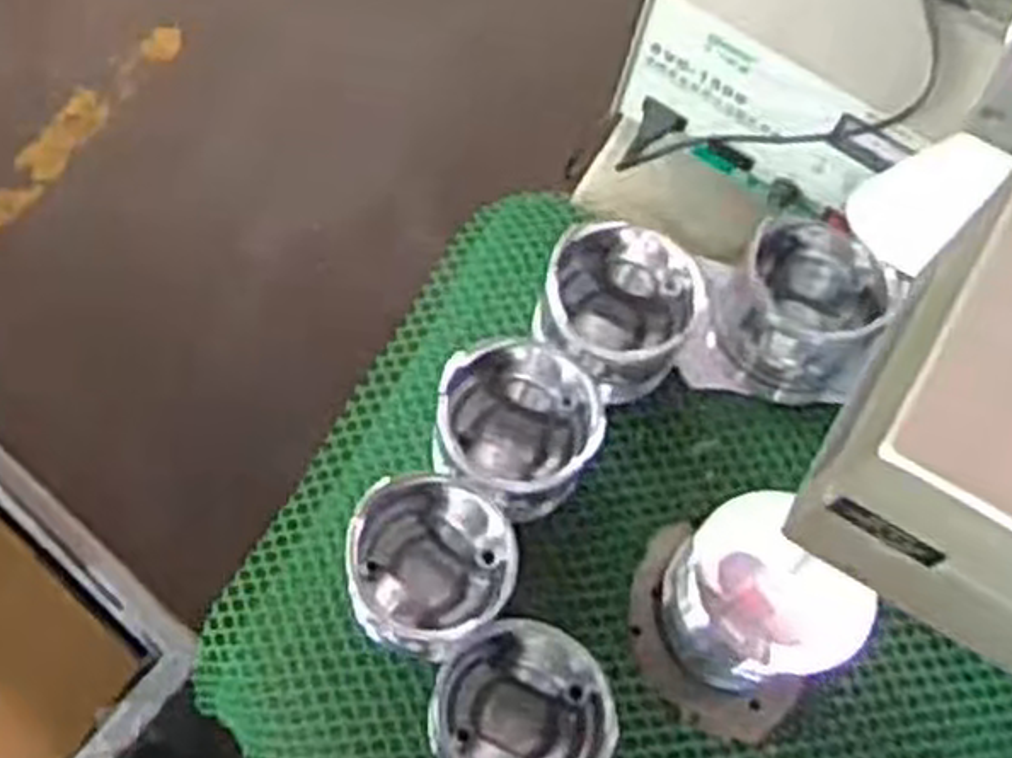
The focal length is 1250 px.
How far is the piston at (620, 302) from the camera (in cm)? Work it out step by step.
Edges: (686, 251), (602, 400)
Physical size ≈ 10.4 cm
Apparent size = √((686 − 602)² + (400 − 251)²) = 171 px
Distance from the camera = focal length × physical size ÷ apparent size = 1250 × 10.4 ÷ 171 = 76.0 cm
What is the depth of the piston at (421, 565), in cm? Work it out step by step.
Edges: (431, 473), (431, 657)
Physical size ≈ 10.4 cm
Apparent size = 657 − 473 = 184 px
Distance from the camera = focal length × physical size ÷ apparent size = 1250 × 10.4 ÷ 184 = 70.7 cm
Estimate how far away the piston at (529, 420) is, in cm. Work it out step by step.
Edges: (518, 337), (518, 523)
Physical size ≈ 10.8 cm
Apparent size = 523 − 337 = 186 px
Distance from the camera = focal length × physical size ÷ apparent size = 1250 × 10.8 ÷ 186 = 72.6 cm
